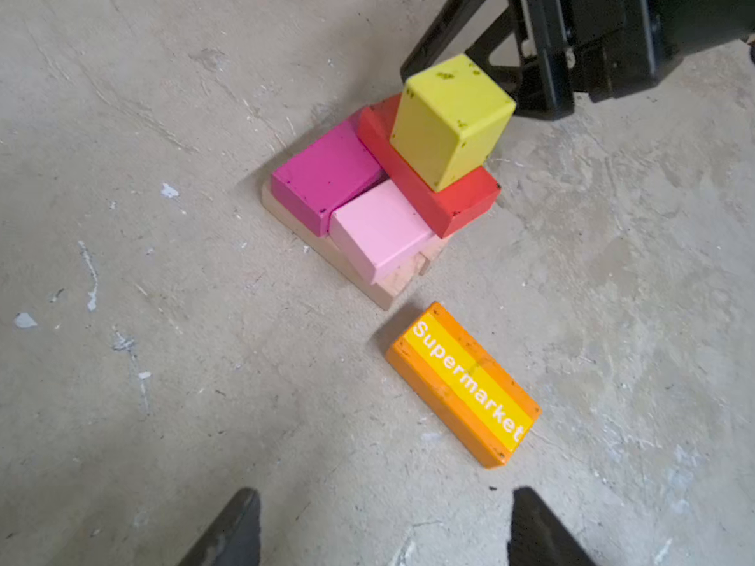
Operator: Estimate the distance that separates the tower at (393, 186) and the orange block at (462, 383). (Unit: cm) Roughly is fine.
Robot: 8 cm
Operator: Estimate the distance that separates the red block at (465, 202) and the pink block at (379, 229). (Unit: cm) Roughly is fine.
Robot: 4 cm
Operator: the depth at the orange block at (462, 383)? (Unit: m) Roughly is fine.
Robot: 0.17 m
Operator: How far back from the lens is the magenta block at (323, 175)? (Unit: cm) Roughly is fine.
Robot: 18 cm
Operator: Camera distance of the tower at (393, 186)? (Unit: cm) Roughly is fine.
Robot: 18 cm
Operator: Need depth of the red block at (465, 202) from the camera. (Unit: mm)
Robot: 169 mm
